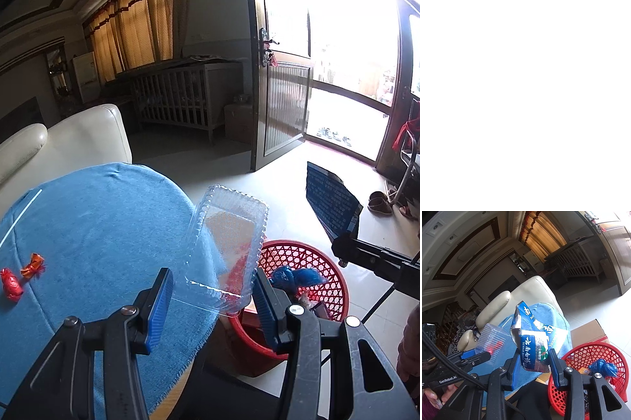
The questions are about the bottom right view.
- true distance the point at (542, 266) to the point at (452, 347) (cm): 470
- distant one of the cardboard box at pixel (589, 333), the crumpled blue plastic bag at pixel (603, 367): cardboard box
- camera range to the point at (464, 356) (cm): 18
